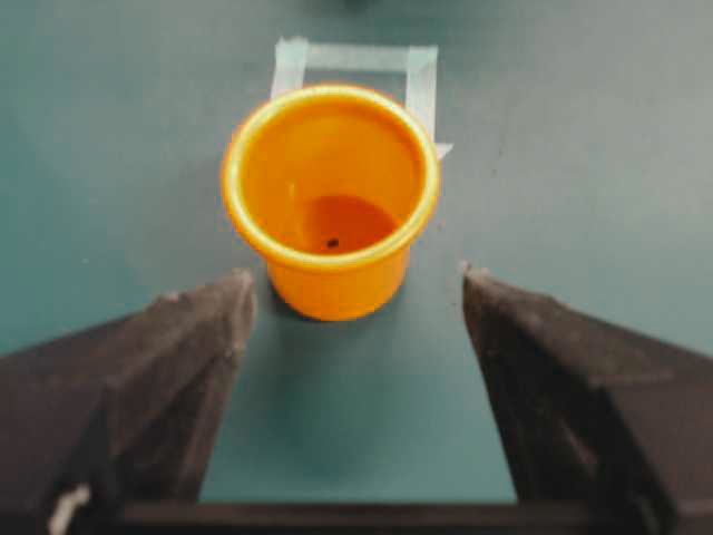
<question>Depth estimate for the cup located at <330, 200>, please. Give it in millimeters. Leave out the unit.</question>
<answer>250</answer>
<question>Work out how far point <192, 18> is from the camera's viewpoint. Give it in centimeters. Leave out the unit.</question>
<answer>29.9</answer>
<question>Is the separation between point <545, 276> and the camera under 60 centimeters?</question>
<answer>Yes.</answer>
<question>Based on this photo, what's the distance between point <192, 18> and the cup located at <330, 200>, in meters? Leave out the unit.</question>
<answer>0.112</answer>
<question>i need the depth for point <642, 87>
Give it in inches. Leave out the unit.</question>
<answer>11.0</answer>
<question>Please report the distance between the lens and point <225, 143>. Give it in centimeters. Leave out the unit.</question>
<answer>27.0</answer>
